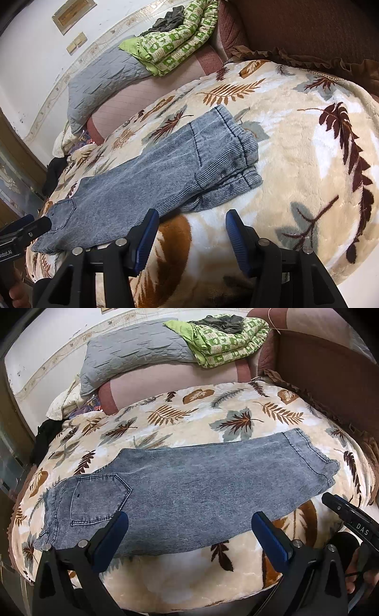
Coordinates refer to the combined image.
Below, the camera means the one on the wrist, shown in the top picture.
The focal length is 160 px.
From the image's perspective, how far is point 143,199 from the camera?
18.9 centimetres

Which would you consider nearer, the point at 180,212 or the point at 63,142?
the point at 180,212

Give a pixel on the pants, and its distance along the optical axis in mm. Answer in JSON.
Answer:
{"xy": [142, 184], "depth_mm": 211}

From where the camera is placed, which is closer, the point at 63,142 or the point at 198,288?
the point at 198,288

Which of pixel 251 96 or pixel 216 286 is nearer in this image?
pixel 216 286

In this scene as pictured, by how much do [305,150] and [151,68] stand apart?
0.65m

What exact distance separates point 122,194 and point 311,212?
249mm

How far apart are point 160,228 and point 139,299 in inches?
3.67

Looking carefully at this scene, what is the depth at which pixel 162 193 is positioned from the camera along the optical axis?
170 millimetres

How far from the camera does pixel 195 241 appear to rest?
0.431ft

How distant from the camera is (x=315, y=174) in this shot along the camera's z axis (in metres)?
0.11

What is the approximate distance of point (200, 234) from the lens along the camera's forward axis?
134 mm

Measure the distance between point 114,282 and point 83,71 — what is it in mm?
1111

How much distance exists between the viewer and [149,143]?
0.36 meters

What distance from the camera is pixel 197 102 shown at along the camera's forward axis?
1.294ft

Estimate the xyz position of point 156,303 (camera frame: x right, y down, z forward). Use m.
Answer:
(-0.034, 0.147, 0.099)

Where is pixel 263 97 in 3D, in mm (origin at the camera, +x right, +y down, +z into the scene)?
(139, -111, 260)

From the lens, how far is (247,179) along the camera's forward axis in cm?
13.4
